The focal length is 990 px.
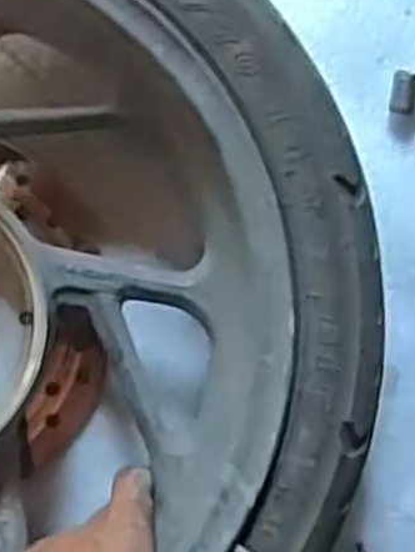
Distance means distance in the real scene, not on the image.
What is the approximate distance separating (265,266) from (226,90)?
0.280 feet

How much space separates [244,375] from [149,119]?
135 millimetres

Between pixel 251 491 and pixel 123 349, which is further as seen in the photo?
pixel 123 349

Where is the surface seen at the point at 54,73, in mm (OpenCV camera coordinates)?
(-89, -118, 570)

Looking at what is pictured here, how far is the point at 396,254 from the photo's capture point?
58.9 cm

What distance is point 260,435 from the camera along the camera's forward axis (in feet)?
1.522

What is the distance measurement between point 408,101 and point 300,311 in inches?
7.06

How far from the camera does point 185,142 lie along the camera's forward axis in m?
0.484

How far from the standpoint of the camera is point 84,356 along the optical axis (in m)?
0.554

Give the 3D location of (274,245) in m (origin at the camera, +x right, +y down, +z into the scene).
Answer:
(0.032, -0.015, 0.468)

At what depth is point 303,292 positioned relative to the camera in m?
0.466

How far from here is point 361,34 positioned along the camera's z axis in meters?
0.590

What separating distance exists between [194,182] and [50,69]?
0.450ft

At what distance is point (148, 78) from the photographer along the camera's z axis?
47.8 centimetres

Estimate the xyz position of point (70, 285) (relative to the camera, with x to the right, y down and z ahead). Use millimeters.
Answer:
(-70, 5, 507)

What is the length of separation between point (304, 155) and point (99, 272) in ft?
0.407

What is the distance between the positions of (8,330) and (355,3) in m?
0.282

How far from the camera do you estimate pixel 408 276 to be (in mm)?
589

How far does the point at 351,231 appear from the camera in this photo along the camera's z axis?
0.465m
